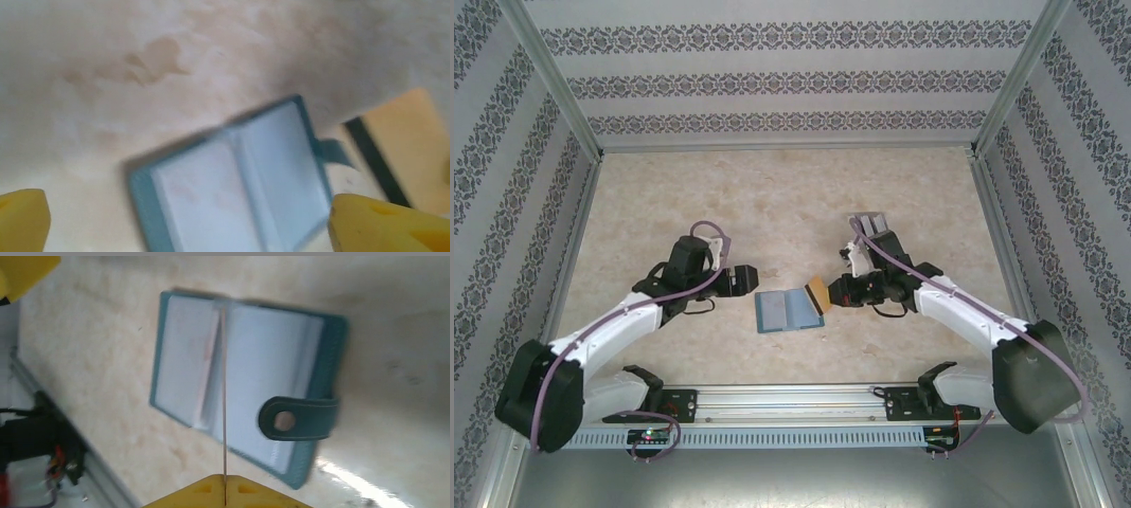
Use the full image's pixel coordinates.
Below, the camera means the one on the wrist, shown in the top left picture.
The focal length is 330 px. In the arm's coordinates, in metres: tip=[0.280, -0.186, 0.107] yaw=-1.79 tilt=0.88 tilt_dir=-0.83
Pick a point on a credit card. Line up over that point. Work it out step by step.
Credit card: at (406, 138)
Spot straight below the gripper: (84, 187)
Offset right in the picture ≈ 0.163 m
Offset up in the picture ≈ 0.026 m
Picture right, in the arm's axes = (cos(yaw), sin(yaw)) = (cos(-1.79), sin(-1.79)) = (-0.217, -0.976)
Picture up, in the arm's axes = (-sin(yaw), cos(yaw)) = (0.976, -0.217)
Move = offset right × picture right + offset up × picture up = 0.163 × (-0.217, -0.976) + 0.026 × (0.976, -0.217) = (-0.010, -0.165) m
Target = tip + move = (0.280, -0.186) + (-0.010, -0.165) = (0.270, -0.351) m
Length of the move = √((-0.010)² + (-0.165)²) = 0.165 m
Lined up before moving (within 0.02 m)? 0.165 ≥ 0.02, so no
